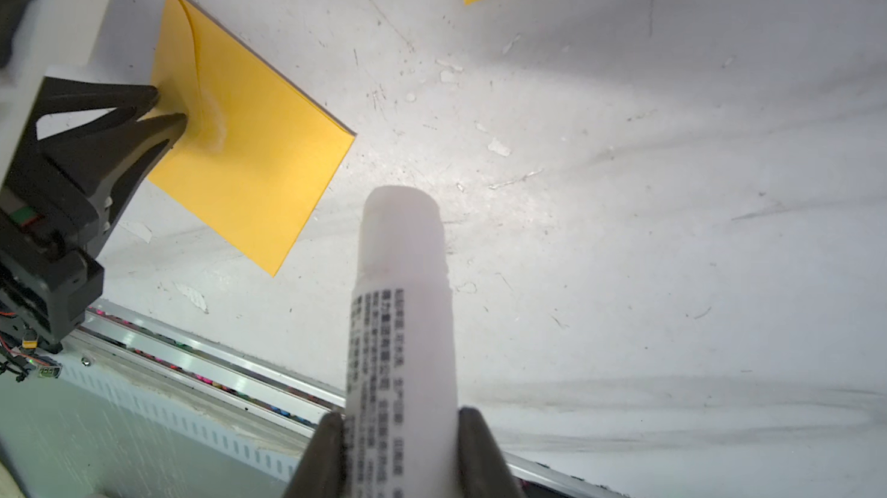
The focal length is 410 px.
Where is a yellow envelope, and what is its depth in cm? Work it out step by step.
Location: (249, 167)
Edges: (152, 76), (314, 205)
Size in the image = sqrt((314 - 152)**2 + (205 - 76)**2) = 207 px
Real size ~ 10.8 cm
Distance from the camera = focal length * real size / size in the image = 410 * 10.8 / 207 = 21.4 cm
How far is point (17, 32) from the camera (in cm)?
10.3
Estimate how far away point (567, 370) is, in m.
0.21
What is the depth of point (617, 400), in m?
0.21
